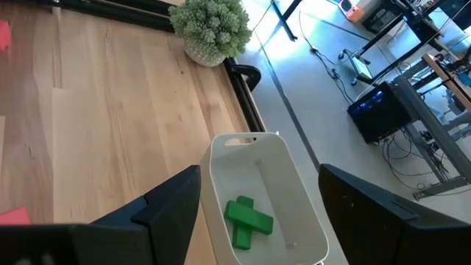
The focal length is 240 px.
In the image from the wrist camera, what shift lines the gripper up on the red block at (5,32)? Use mm. Reply in plain English.
To point right at the red block at (5,32), I need to shift 325mm to the left and 69mm up.
You're trying to reach the green rectangular block at (239,213). Move left or right? Reply in plain English.
To line up with the green rectangular block at (239,213), the gripper must shift left.
How far does the hand need to go straight ahead to be even with the green rectangular block at (239,213)? Use mm. Reply in plain English.
The axial distance from the jaws to the green rectangular block at (239,213) is 198mm.
How far away along the pointing direction is the red block at (5,32) from the gripper fingertips? Use mm. Reply in plain English.
The axial distance from the jaws to the red block at (5,32) is 248mm.
